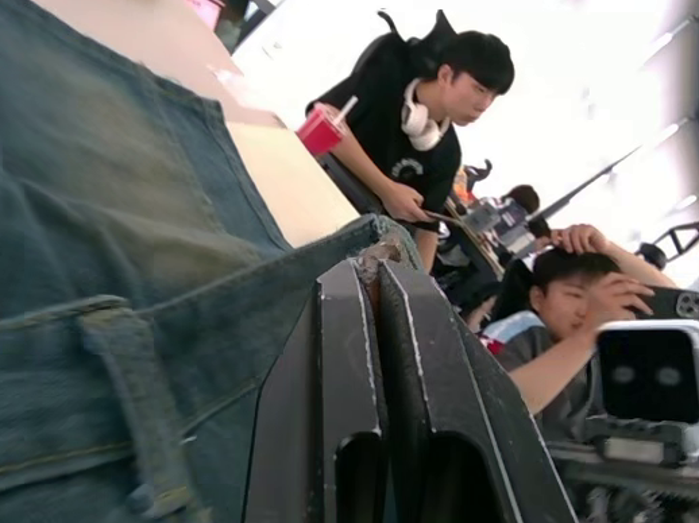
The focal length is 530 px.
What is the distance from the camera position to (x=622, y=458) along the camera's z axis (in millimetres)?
198

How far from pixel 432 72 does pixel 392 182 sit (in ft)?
1.113

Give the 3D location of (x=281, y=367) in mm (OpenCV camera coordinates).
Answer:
(-9, 14, 71)

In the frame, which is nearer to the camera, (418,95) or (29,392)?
(29,392)

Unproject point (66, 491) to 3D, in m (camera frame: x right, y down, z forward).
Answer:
(-0.077, 0.063, 0.142)

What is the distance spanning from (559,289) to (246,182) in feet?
2.244

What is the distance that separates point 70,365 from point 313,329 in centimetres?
11.8

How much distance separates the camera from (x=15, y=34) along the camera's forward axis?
0.283m

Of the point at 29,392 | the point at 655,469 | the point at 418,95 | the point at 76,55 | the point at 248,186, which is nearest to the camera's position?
the point at 29,392

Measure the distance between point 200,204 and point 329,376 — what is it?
0.977 ft

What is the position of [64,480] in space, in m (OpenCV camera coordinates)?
(-0.078, 0.060, 0.143)

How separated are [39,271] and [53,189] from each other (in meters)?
0.057

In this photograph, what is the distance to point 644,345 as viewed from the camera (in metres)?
0.239

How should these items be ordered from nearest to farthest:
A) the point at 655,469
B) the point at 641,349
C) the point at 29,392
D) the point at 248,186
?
the point at 29,392 → the point at 655,469 → the point at 641,349 → the point at 248,186

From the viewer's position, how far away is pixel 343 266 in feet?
0.298

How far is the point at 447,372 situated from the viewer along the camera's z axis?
6.7 centimetres

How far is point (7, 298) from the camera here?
0.160 meters

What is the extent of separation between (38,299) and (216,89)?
16.33 inches

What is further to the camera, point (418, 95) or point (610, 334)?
point (418, 95)

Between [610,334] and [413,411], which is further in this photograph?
[610,334]

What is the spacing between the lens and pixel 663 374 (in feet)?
0.761

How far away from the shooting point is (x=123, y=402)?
0.163m

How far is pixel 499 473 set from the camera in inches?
2.31
